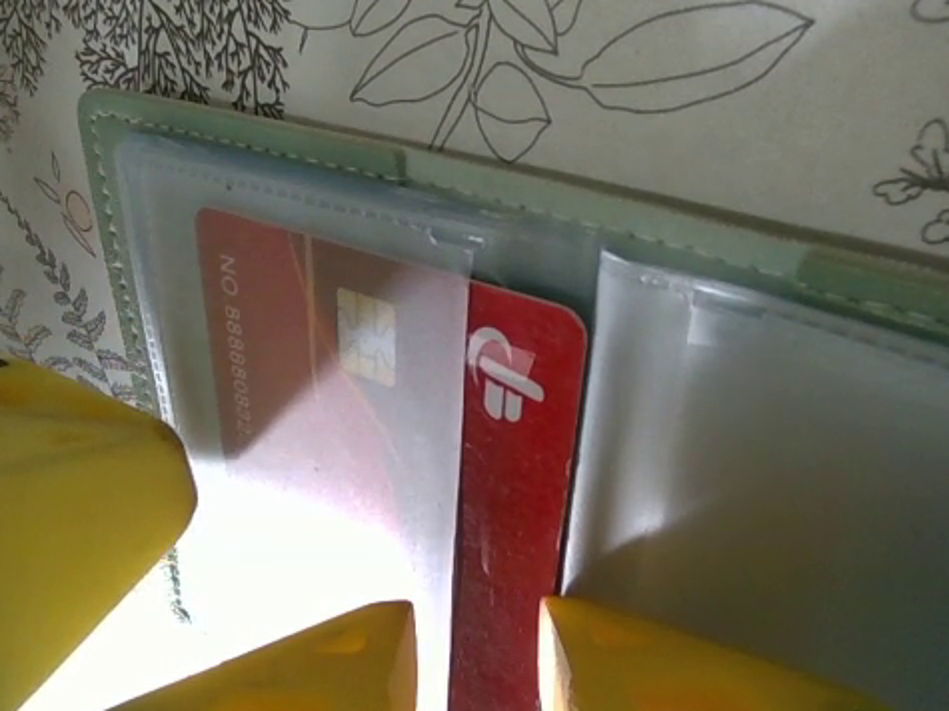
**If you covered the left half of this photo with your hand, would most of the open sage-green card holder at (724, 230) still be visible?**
yes

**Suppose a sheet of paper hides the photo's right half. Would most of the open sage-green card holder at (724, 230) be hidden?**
yes

